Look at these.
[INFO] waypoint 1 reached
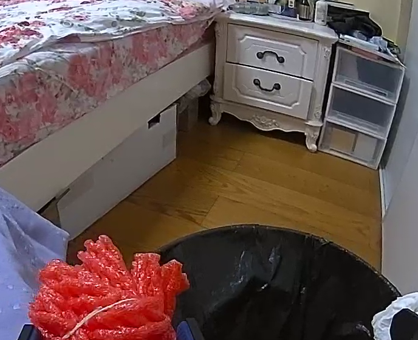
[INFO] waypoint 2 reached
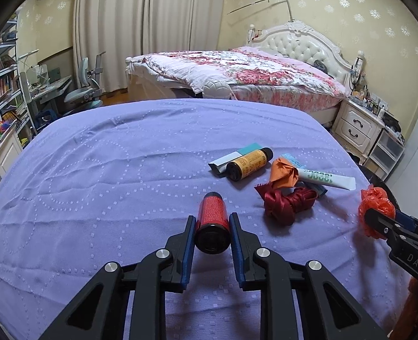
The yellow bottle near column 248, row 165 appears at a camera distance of 0.6 ft.
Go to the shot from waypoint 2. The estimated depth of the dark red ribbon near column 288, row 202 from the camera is 0.5 ft.
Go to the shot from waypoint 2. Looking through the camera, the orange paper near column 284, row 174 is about 0.6 ft away.
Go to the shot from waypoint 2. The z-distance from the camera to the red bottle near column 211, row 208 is 0.4 ft.
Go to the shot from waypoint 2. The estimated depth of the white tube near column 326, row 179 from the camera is 0.6 ft.
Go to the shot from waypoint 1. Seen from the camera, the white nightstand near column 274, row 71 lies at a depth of 5.3 ft.
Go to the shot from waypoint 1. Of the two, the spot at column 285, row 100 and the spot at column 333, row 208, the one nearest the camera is the spot at column 333, row 208.
